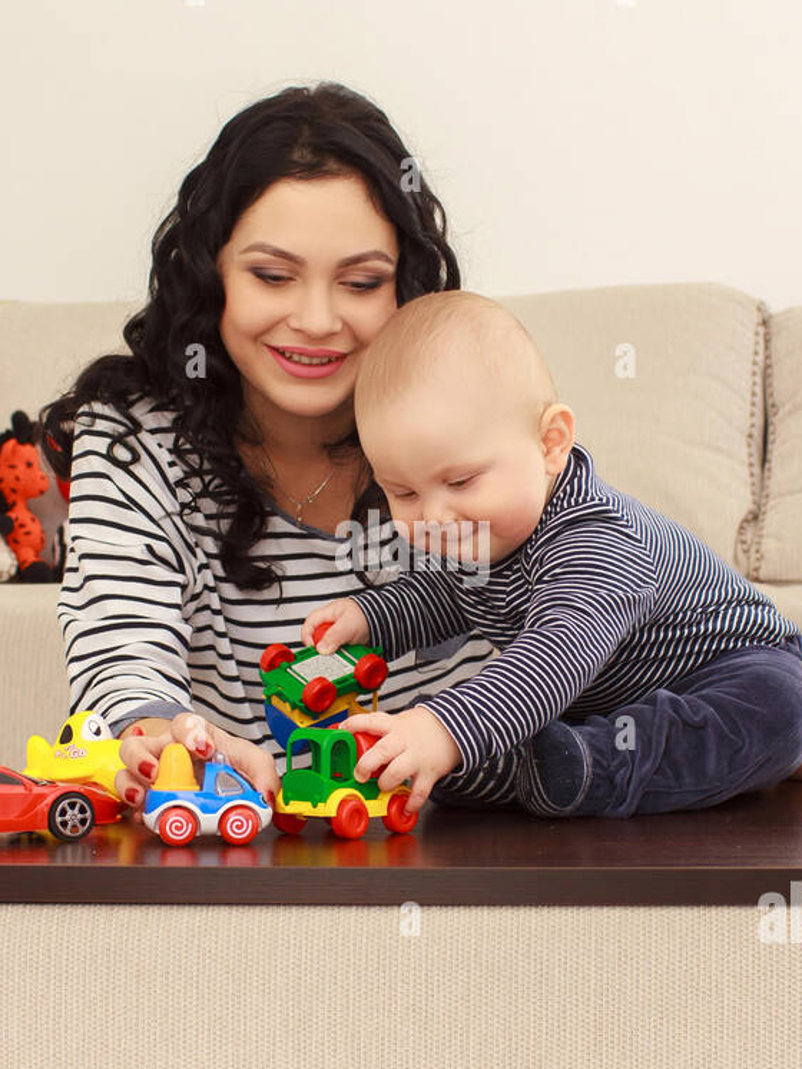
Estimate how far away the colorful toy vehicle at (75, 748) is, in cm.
112.3
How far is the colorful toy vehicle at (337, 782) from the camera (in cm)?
108.2
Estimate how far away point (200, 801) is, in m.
1.042
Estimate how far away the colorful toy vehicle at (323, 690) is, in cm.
118.8
